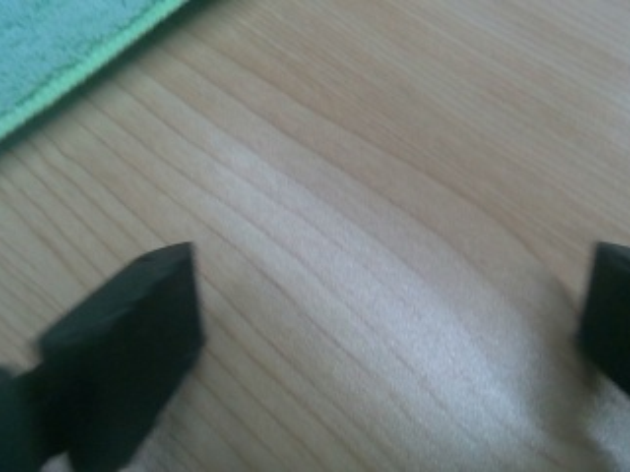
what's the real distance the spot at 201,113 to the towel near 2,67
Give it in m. ~0.060 m
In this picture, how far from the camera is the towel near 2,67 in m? ~0.134 m
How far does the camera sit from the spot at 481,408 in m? ~0.091 m
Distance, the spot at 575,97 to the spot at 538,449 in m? ~0.101 m
